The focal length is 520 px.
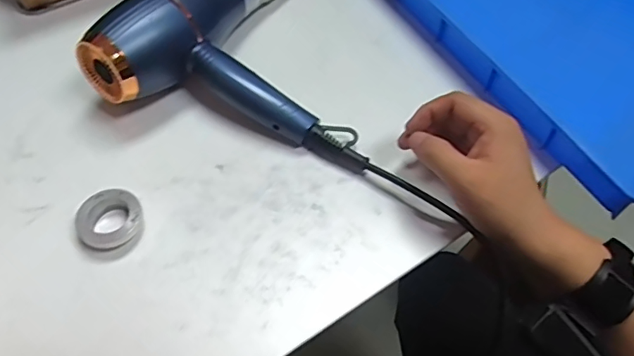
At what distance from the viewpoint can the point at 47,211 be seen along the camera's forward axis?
424mm

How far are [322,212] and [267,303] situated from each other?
0.088 m

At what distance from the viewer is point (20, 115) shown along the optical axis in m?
0.478

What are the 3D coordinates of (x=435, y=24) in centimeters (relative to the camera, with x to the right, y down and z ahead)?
(12.3, -15.9, 53.5)

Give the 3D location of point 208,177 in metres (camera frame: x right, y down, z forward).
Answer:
(-0.094, 0.000, 0.447)

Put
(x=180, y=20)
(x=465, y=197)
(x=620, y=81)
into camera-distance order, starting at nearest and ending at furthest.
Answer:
(x=465, y=197)
(x=180, y=20)
(x=620, y=81)

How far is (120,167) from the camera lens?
44.9cm

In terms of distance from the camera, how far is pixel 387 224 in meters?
0.420

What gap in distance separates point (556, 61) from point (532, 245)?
435 mm

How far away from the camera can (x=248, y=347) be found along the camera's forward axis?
14.34 inches

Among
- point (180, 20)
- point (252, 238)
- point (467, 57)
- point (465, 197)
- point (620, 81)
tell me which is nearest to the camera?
point (465, 197)

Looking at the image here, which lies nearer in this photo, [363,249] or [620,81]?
[363,249]

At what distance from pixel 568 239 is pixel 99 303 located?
1.144 feet

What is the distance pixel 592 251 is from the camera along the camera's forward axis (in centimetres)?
37.7

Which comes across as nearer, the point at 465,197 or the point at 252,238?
the point at 465,197

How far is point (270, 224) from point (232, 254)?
39mm

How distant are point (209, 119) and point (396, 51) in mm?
212

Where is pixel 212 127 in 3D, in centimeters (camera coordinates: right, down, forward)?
(-9.7, -4.7, 48.0)

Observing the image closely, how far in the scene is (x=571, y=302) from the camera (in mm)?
380

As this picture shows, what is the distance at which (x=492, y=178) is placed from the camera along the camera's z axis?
14.34 inches

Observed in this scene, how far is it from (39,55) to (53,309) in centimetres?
27.5

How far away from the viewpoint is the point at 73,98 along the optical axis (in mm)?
492

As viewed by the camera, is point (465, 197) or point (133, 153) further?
point (133, 153)
